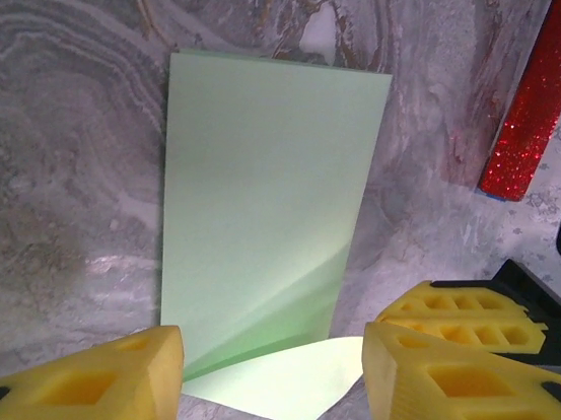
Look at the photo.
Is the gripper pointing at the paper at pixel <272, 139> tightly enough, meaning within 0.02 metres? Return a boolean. false
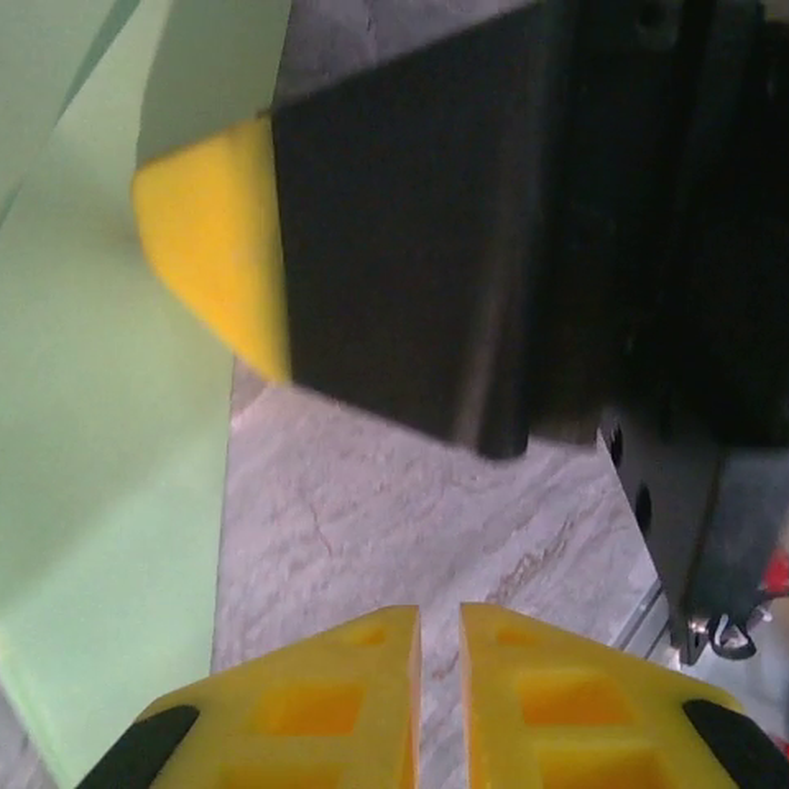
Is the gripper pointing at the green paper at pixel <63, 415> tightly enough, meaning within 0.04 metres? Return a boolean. false
